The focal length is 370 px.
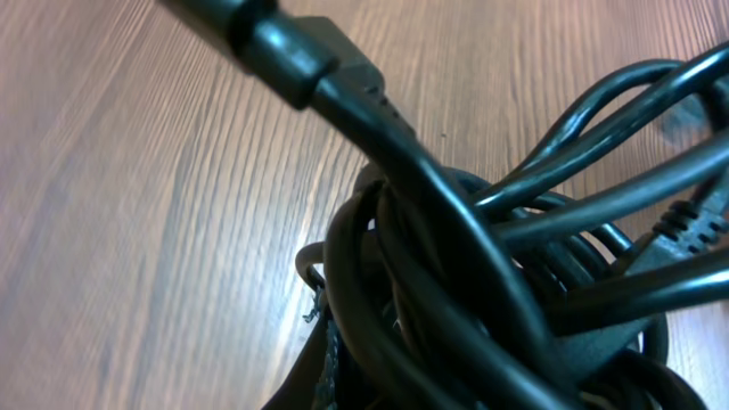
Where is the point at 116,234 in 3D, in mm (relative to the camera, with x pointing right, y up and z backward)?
(-204, -23, -301)

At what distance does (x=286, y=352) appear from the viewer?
275mm

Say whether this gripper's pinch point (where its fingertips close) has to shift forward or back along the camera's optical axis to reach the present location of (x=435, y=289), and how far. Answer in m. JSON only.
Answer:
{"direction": "back", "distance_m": 0.030}

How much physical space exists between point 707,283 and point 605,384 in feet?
0.10

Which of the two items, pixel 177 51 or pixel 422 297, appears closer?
pixel 422 297

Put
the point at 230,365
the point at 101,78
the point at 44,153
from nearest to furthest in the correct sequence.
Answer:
1. the point at 230,365
2. the point at 44,153
3. the point at 101,78

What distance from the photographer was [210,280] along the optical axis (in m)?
0.29

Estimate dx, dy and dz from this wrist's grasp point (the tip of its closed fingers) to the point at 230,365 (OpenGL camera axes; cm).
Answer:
(-9.9, -8.4, -17.6)

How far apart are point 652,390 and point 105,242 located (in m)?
0.35

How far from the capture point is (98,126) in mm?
333

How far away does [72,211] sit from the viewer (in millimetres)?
306

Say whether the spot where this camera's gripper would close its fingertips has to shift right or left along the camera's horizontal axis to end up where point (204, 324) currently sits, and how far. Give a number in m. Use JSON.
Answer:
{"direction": "left", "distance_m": 0.122}

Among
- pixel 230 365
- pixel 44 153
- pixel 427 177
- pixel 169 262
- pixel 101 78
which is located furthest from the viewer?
pixel 101 78

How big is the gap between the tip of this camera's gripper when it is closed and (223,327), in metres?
0.22

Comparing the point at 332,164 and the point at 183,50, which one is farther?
the point at 183,50

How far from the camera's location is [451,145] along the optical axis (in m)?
0.34

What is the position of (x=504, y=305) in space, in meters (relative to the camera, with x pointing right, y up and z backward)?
(0.024, -0.017, -0.063)

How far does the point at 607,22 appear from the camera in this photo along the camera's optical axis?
38.9cm

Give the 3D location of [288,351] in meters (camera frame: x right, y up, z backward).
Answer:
(-0.057, -0.109, -0.276)

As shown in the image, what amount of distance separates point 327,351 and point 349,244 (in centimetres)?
2.2

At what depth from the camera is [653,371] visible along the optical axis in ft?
0.25

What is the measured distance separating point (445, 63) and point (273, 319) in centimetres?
28.5

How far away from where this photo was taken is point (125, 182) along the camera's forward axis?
0.32 meters

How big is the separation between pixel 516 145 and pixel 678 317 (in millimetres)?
188

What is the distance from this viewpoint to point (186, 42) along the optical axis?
36.6cm

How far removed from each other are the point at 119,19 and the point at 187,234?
24.7cm

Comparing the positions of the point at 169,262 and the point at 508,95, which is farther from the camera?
the point at 508,95
